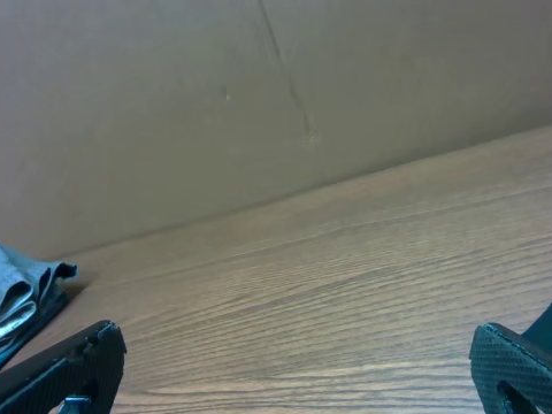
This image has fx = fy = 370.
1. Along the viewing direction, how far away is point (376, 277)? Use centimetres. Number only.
38.9
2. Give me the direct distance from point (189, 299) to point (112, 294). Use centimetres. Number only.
17.8
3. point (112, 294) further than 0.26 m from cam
yes
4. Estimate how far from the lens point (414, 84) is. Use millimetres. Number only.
534
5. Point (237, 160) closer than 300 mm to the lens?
no
